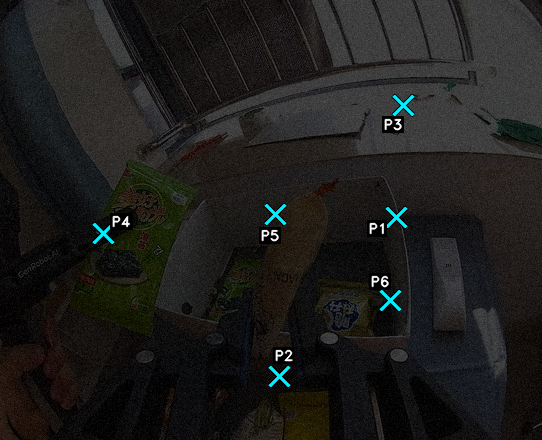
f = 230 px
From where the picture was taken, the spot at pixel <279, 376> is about 233 millimetres away.
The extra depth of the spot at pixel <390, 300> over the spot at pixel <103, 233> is 97 millimetres.
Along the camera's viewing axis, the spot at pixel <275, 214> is 352 millimetres out.
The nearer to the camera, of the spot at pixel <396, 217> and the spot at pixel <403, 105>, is the spot at pixel <396, 217>.
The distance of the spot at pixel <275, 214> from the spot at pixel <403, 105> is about 425 millimetres.
